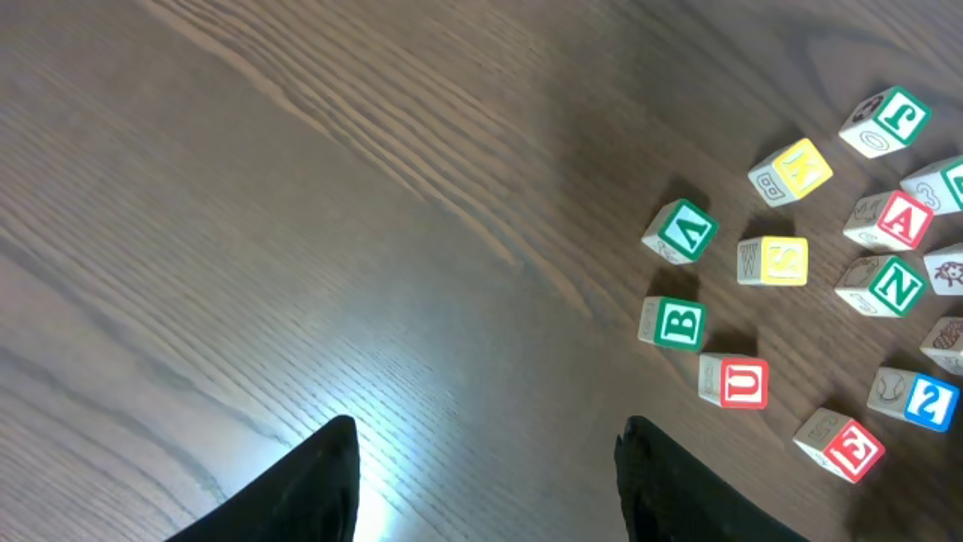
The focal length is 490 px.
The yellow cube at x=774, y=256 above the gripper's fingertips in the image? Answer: yes
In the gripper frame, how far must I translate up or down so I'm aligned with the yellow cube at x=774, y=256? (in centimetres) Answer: down by 5.4 cm
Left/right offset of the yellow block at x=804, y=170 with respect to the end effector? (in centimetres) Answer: right by 20.4 cm
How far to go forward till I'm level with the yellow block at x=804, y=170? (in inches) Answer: ~9.3 in
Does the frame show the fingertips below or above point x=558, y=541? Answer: above
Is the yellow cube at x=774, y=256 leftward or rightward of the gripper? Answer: right
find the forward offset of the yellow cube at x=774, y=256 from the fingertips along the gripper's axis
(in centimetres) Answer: ~21.0 cm
